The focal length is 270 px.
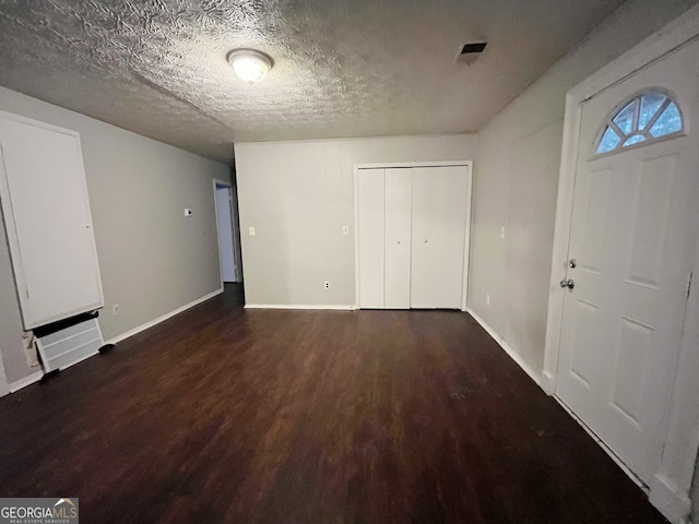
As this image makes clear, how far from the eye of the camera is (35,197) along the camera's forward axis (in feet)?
7.41

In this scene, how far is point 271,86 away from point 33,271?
2.55 meters

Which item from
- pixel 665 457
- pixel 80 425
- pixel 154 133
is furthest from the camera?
pixel 154 133

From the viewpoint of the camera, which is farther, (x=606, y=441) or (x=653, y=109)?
(x=606, y=441)

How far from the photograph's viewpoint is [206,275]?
4660mm

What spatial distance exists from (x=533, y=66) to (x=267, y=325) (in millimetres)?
3594

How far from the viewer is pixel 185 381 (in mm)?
2229

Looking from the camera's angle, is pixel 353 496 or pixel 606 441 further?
pixel 606 441

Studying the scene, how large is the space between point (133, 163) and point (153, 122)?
0.64 metres

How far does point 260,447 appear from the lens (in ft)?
5.13

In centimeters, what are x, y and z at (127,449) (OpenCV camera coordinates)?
(-131, 110, 156)

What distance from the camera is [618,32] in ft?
4.56

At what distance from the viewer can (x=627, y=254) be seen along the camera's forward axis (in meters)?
1.36

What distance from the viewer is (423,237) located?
3703 mm

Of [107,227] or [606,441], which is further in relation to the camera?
[107,227]

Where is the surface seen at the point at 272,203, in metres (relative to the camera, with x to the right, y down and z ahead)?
(-1.13, -0.85, 3.88)

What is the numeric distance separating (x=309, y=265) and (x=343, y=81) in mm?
2450

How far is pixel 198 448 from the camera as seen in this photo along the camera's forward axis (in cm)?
156

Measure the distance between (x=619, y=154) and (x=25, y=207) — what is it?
4.18m

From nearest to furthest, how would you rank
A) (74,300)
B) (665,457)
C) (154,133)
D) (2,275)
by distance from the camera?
(665,457) < (2,275) < (74,300) < (154,133)

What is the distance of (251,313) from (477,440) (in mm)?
3196

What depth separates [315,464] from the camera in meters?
1.44

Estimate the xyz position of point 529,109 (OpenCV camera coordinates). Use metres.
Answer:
(1.51, -1.28, 2.23)
